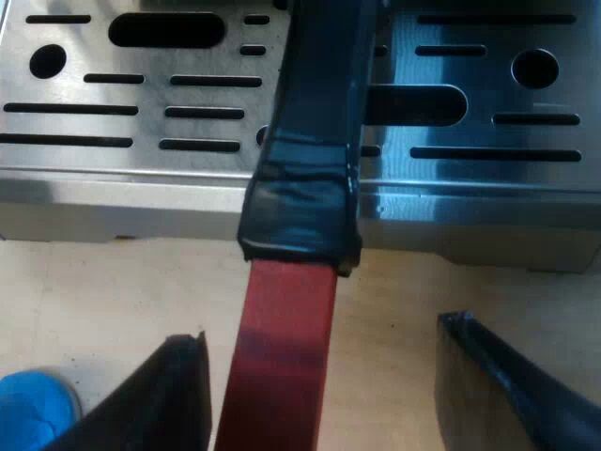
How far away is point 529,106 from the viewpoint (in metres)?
0.238

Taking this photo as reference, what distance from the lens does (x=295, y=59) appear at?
0.469 feet

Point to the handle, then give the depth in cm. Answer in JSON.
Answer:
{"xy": [315, 113], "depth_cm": 13.6}

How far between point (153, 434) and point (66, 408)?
216 mm

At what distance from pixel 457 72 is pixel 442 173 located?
0.046m

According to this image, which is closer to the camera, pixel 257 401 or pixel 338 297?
pixel 257 401

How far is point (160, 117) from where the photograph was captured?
0.258 meters

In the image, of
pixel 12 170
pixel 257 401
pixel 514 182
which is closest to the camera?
pixel 257 401

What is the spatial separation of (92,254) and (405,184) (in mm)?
172

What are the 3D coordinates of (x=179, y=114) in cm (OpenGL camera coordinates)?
(-5.8, 5.5, -25.9)

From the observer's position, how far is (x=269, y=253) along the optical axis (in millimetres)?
126

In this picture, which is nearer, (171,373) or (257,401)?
(171,373)

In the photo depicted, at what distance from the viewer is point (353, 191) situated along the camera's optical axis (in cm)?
12.8

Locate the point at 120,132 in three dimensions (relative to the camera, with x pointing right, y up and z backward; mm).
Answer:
(-84, 46, -258)

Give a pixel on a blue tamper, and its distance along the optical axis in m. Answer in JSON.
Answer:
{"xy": [33, 404], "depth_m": 0.266}

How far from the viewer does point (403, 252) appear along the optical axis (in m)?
0.286

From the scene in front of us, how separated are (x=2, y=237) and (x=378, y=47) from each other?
0.208 meters

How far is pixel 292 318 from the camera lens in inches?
4.84

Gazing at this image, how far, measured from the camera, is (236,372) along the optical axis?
12.1 centimetres
